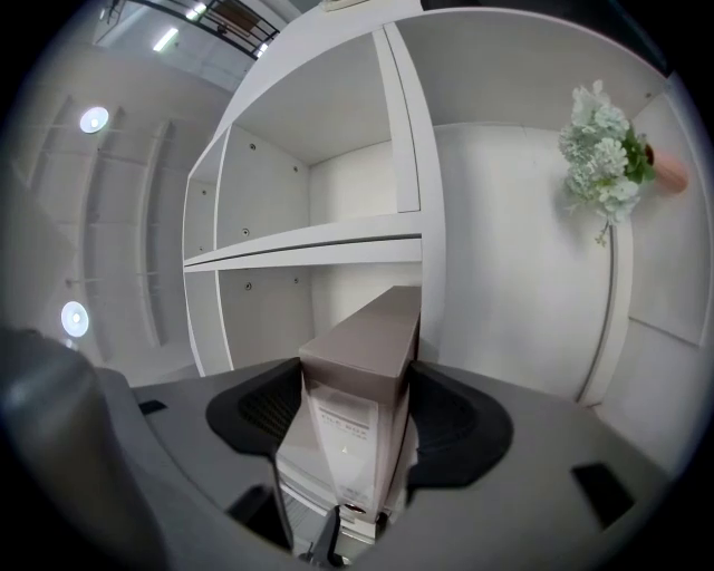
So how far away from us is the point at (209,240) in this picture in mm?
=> 439 mm
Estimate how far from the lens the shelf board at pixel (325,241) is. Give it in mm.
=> 133 mm
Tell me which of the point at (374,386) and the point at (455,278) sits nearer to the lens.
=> the point at (374,386)
